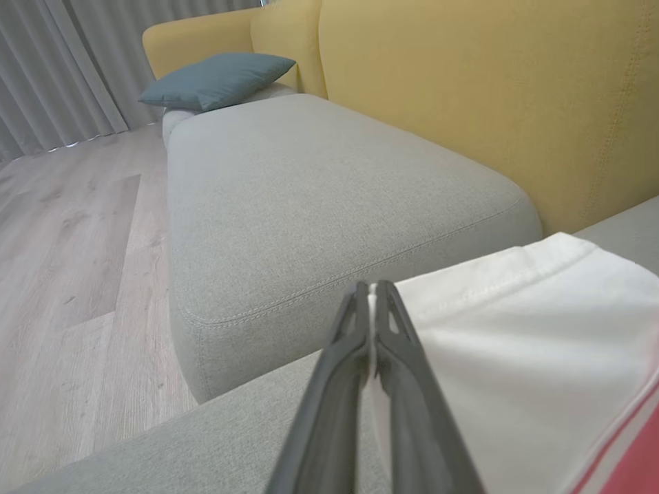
- farther of pixel (x=275, y=199) and the teal pillow at (x=216, y=79): teal pillow at (x=216, y=79)
- viewer distance to pixel (x=275, y=119) (centimeters): 96.7
- depth at pixel (x=434, y=217) (centimeters): 45.5
- Distance (the teal pillow at (x=216, y=79), pixel (x=434, y=217)) (centimeters): 118.2
- pixel (x=129, y=50) ↔ pixel (x=45, y=40) distance (centimeters): 53.8
- pixel (x=129, y=50) range from camera (centimeters): 281.4
- pixel (x=23, y=218) z-depth (centimeters): 172.6
